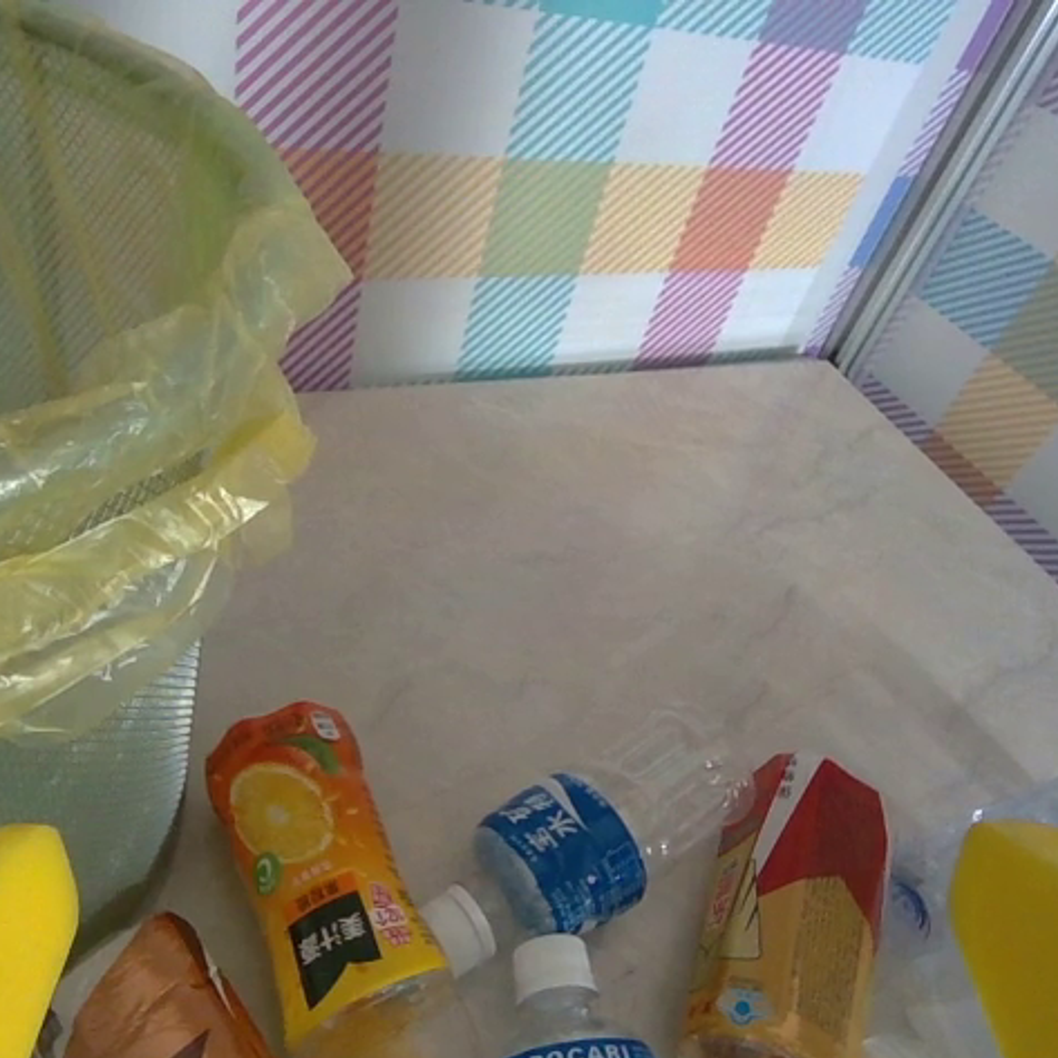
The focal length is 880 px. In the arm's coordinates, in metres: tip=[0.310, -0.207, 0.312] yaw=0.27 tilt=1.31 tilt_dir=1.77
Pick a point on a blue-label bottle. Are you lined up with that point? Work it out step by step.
Blue-label bottle: pixel (584, 846)
Spot straight below the gripper: below the image
Error right in the image ≈ 0.090 m
Error up in the image ≈ 0.139 m
Image right, in the arm's axes = (cos(yaw), sin(yaw)) = (cos(0.27), sin(0.27)) = (0.964, 0.267)
Image up, in the arm's axes = (-sin(yaw), cos(yaw)) = (-0.267, 0.964)
Move = error right × image right + error up × image up = 0.090 × (0.964, 0.267) + 0.139 × (-0.267, 0.964) = (0.050, 0.158) m
Goal = tip + move = (0.310, -0.207) + (0.050, 0.158) = (0.360, -0.049) m
Distance to move = √(0.050² + 0.158²) = 0.166 m
Lined up (within 0.02 m)? 0.166 ≥ 0.02, so no
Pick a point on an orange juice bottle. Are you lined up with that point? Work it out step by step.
Orange juice bottle: pixel (305, 860)
Spot straight below the gripper: below the image
Error right in the image ≈ -0.019 m
Error up in the image ≈ 0.122 m
Image right, in the arm's axes = (cos(yaw), sin(yaw)) = (cos(0.27), sin(0.27)) = (0.964, 0.267)
Image up, in the arm's axes = (-sin(yaw), cos(yaw)) = (-0.267, 0.964)
Move = error right × image right + error up × image up = -0.019 × (0.964, 0.267) + 0.122 × (-0.267, 0.964) = (-0.051, 0.113) m
Goal = tip + move = (0.310, -0.207) + (-0.051, 0.113) = (0.259, -0.094) m
Distance to move = √((-0.051)² + 0.113²) = 0.124 m
Lined up (within 0.02 m)? 0.124 ≥ 0.02, so no
